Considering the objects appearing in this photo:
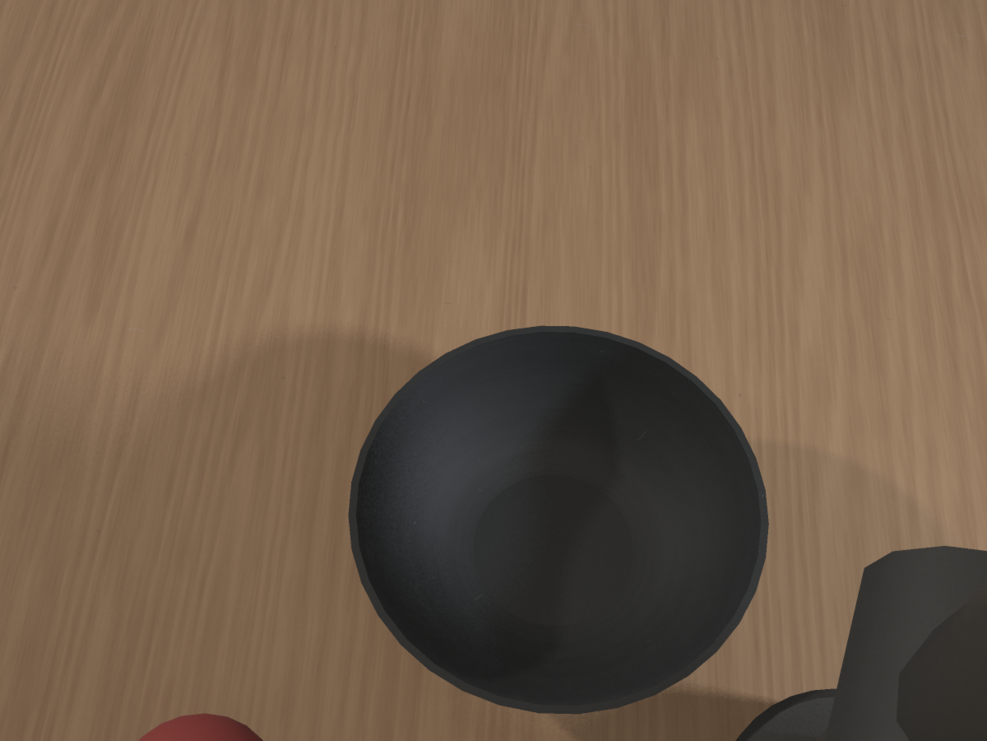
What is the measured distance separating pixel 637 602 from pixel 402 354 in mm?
158

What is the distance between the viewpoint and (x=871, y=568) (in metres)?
0.33

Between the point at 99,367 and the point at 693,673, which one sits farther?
the point at 99,367

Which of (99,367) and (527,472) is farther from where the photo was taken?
(99,367)

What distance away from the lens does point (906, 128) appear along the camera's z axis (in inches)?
24.14

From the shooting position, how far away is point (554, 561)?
49.0cm

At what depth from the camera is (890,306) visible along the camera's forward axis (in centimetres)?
55.8

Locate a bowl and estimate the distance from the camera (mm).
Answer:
(558,519), 500 mm

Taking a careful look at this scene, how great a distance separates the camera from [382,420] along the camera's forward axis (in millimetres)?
471

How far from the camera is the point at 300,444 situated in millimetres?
523

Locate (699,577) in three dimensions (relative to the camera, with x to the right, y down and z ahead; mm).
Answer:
(82, 83, 469)

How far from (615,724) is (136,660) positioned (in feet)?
0.64

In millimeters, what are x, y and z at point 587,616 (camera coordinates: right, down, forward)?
(38, 100, 478)

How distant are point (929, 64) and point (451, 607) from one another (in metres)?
0.40

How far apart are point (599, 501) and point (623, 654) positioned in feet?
0.23

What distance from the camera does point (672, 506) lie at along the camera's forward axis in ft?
1.62

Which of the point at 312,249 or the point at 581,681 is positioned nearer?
the point at 581,681

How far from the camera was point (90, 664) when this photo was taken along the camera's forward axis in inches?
18.65
